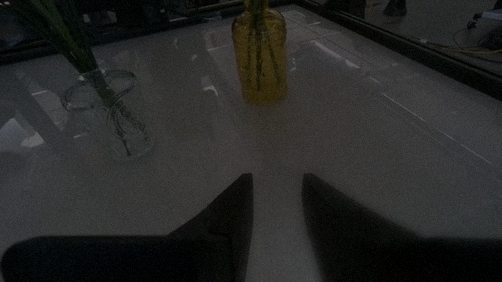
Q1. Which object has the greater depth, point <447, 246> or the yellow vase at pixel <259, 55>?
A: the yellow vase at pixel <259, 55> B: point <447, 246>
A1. A

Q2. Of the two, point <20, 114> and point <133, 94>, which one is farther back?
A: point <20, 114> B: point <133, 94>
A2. A

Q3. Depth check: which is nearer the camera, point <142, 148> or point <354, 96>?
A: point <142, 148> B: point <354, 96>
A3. A

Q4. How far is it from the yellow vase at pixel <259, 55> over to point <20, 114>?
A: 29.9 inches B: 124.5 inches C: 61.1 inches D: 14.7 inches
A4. D

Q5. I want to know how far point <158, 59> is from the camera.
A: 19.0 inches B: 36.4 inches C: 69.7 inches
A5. A

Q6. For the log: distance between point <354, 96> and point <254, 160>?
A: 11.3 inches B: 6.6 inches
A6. B

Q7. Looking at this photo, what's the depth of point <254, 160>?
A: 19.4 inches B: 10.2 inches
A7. B

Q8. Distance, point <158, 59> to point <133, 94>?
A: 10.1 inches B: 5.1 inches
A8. A

